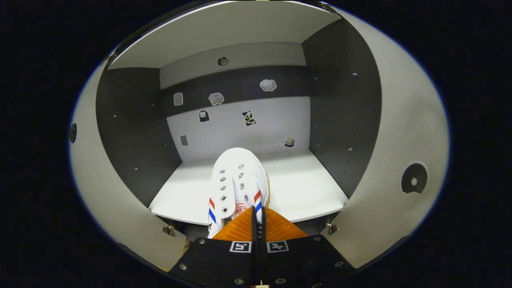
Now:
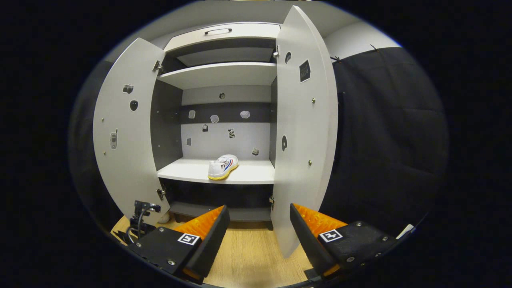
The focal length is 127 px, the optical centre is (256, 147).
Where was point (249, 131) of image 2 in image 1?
[278, 111]
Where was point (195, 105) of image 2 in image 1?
[181, 83]
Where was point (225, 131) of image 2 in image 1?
[237, 115]
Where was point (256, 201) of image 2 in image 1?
hidden
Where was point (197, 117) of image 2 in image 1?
[186, 101]
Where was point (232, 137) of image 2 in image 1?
[250, 123]
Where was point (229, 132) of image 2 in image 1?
[244, 116]
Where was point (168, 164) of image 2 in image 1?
[162, 186]
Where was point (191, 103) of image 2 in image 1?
[175, 82]
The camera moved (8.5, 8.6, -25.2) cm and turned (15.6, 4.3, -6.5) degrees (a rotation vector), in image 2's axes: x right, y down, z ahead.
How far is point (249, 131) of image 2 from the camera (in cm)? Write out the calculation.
In image 1: (278, 111)
Lens distortion: too large to triangulate
Depth ≈ 66.2 cm
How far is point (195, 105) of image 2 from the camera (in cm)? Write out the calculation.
In image 1: (181, 83)
Lens distortion: too large to triangulate
Depth ≈ 60.8 cm
